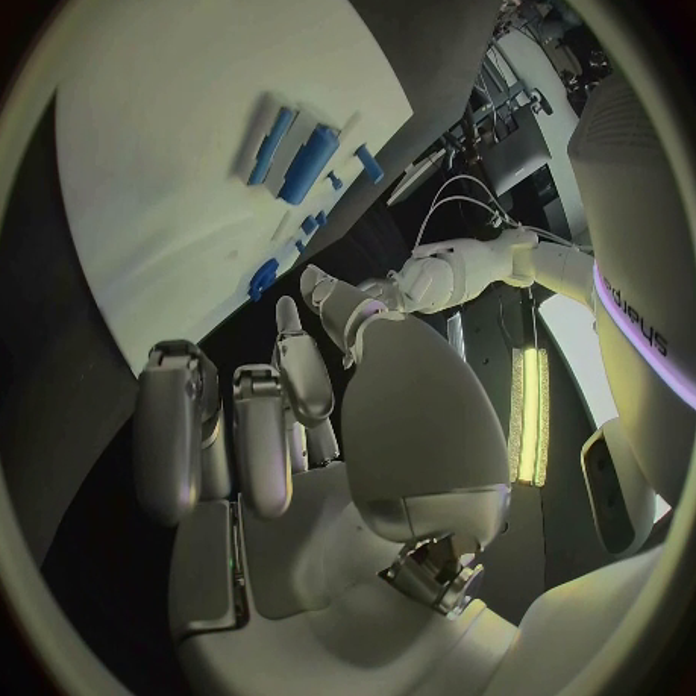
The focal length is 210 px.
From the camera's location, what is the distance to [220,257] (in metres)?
0.182

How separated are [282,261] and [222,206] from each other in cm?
28.4

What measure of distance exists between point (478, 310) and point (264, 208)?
3.116 m

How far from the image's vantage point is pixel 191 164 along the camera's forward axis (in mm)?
77

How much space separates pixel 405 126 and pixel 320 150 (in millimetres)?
266

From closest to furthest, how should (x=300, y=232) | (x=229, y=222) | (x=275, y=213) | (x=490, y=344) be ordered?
1. (x=229, y=222)
2. (x=275, y=213)
3. (x=300, y=232)
4. (x=490, y=344)

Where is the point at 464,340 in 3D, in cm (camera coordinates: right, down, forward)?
(156.2, -8.0, 247.4)

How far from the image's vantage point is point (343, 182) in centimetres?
28.9

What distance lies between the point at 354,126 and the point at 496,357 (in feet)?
8.213

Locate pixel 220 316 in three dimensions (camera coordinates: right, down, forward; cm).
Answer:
(-22.8, -4.6, 32.1)

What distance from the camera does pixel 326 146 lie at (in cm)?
12.3

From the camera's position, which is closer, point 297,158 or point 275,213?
point 297,158

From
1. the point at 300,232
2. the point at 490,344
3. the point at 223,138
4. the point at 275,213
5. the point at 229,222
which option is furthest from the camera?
the point at 490,344

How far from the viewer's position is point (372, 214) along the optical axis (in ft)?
6.299

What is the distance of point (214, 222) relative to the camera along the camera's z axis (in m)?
0.134

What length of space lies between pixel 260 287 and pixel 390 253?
183.2 centimetres

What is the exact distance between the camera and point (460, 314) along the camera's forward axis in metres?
2.807

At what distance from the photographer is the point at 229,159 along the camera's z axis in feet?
0.324

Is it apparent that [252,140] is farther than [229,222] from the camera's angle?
No

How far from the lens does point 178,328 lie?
19.7 centimetres

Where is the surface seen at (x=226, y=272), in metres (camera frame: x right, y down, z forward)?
(-0.150, -0.076, 0.219)

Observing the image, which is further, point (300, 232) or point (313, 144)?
point (300, 232)

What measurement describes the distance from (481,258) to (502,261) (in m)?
0.071
